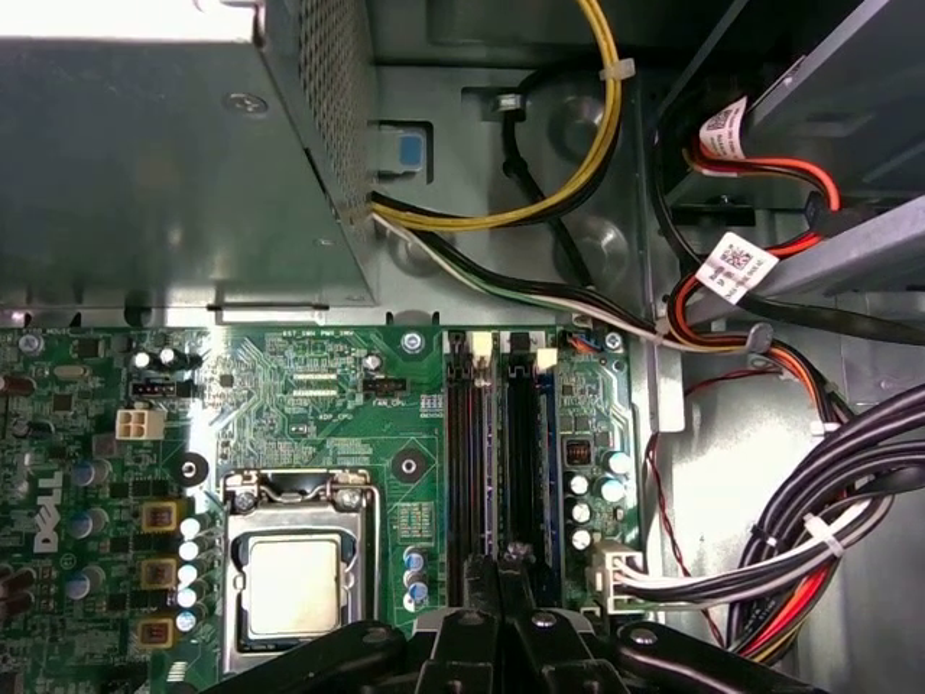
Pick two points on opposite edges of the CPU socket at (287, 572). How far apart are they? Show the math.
Physical size ≈ 5.0 cm
Edge pixels: (224, 572), (377, 572)
Size in the image = 377 - 224 = 153 px
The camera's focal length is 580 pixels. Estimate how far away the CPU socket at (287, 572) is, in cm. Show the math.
Distance = focal length · physical size / size in the image = 580 · 5.0 / 153 = 19.0 cm
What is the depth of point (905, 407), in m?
0.148
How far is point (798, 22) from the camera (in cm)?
14.1
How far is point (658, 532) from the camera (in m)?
0.214
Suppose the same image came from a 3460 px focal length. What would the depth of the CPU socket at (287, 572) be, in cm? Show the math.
Distance = focal length · physical size / size in the image = 3460 · 5.0 / 153 = 113.1 cm
